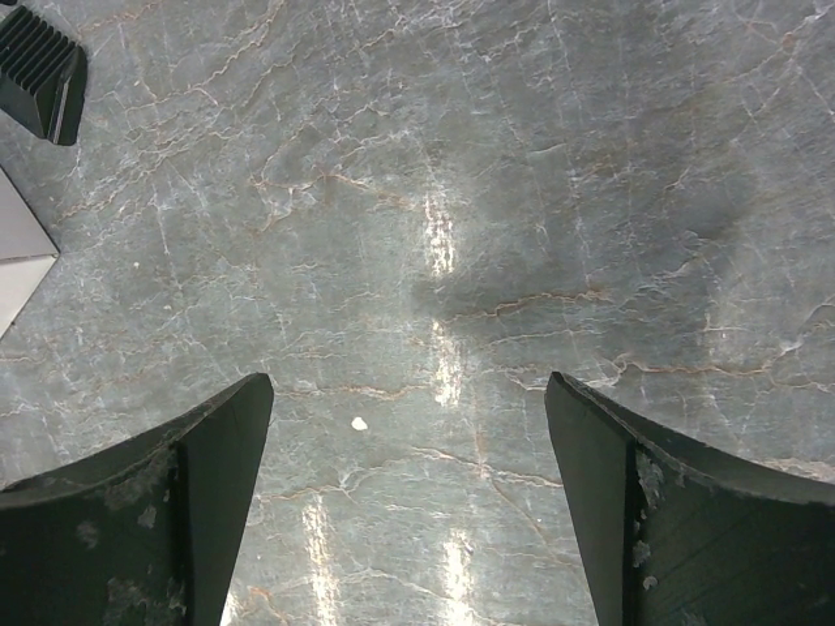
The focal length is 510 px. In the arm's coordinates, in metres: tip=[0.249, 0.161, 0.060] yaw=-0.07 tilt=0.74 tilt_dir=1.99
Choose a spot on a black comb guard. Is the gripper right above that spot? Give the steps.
Black comb guard: at (42, 64)
Going straight down, the gripper lands at: (461, 341)
Error right in the picture ≈ -0.192 m
Error up in the picture ≈ 0.113 m
Picture right, in the arm's axes = (cos(yaw), sin(yaw)) = (cos(-0.07), sin(-0.07)) = (0.998, -0.070)
Picture up, in the arm's axes = (-sin(yaw), cos(yaw)) = (0.070, 0.998)
Move = error right × picture right + error up × picture up = -0.192 × (0.998, -0.070) + 0.113 × (0.070, 0.998) = (-0.184, 0.126) m
Goal = tip + move = (0.249, 0.161) + (-0.184, 0.126) = (0.065, 0.287) m
Length of the move = √((-0.184)² + 0.126²) = 0.223 m
Lined up (within 0.02 m)? 0.223 ≥ 0.02, so no
